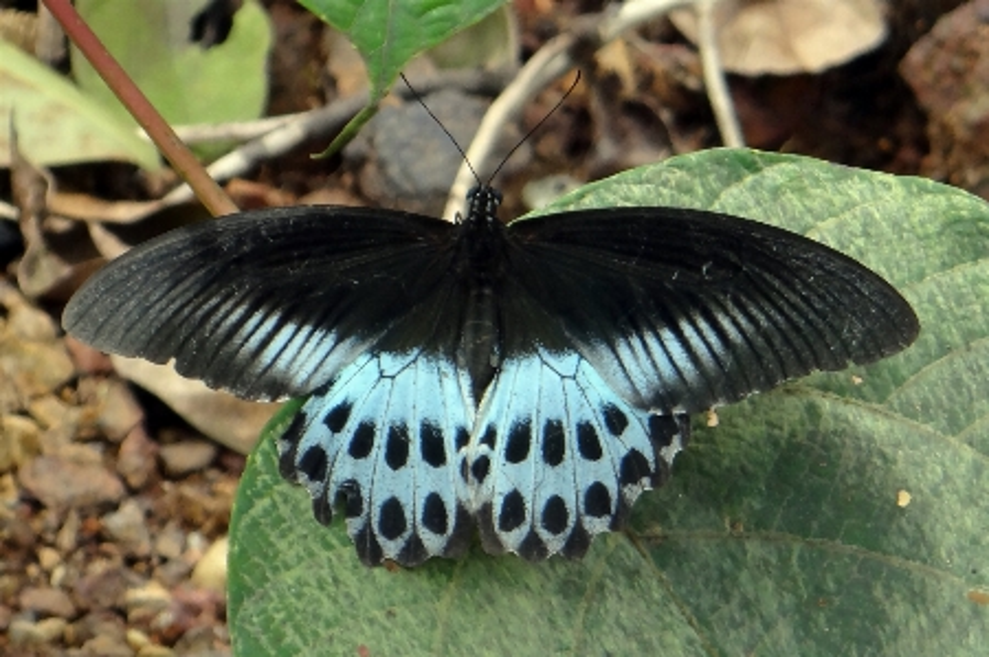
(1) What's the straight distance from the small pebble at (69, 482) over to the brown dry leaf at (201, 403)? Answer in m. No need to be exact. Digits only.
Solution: 0.03
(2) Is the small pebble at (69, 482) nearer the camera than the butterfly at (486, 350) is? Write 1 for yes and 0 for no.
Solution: 0
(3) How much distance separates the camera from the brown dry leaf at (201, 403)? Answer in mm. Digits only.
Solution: 301
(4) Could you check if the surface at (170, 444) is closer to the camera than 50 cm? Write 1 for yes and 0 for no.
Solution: 1
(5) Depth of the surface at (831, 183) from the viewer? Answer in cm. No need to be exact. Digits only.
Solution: 25
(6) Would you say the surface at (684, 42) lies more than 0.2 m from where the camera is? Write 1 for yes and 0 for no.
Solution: 1
